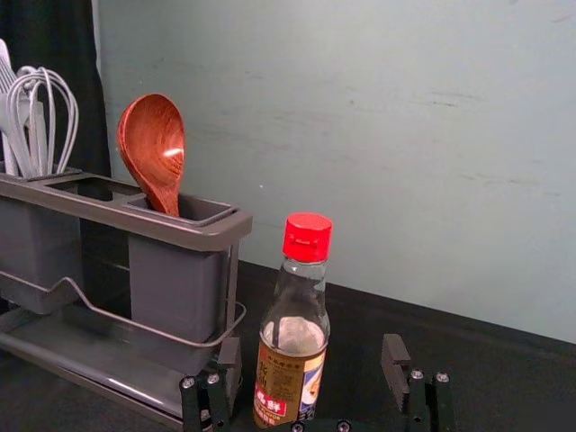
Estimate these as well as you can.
Along the viewing direction, how far away is point (423, 255), in mm? -> 767mm
Is there a wooden spoon in this image? -> Yes
Point (32, 403) further away than the utensil holder at (118, 215)? -> Yes
Looking at this photo, what's the depth of point (545, 108), in mm? -> 622mm
